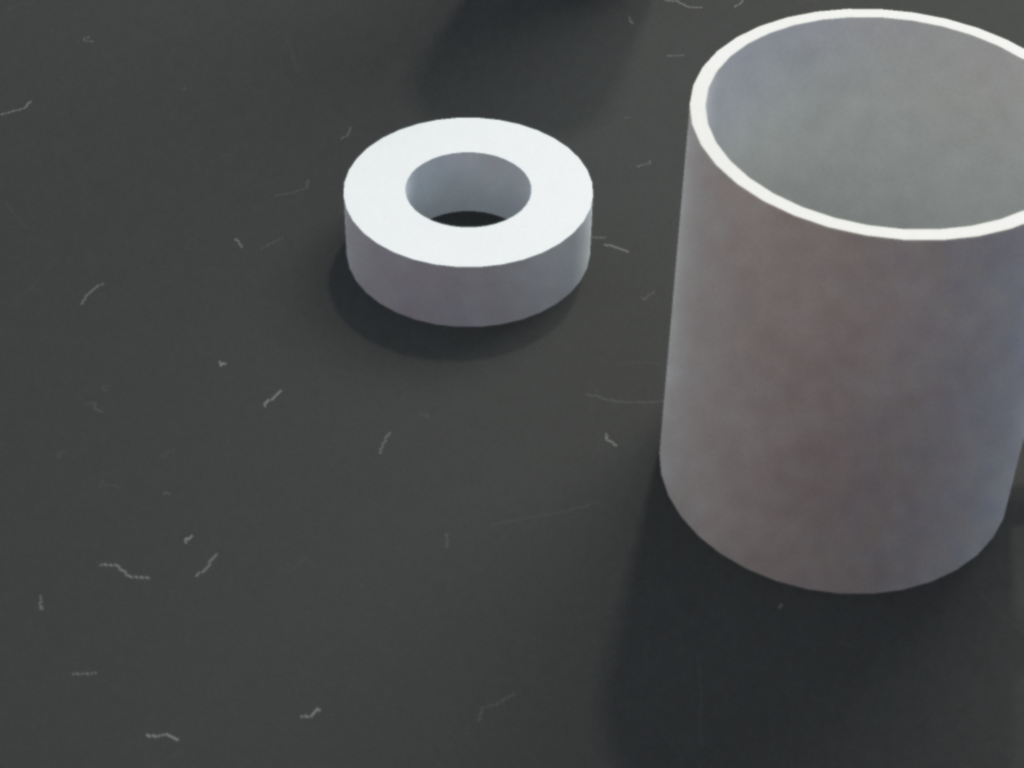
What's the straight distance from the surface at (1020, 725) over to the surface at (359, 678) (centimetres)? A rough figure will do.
13
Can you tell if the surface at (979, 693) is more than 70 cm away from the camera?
no
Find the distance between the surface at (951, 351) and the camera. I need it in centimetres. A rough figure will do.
39
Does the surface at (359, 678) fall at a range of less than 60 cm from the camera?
yes
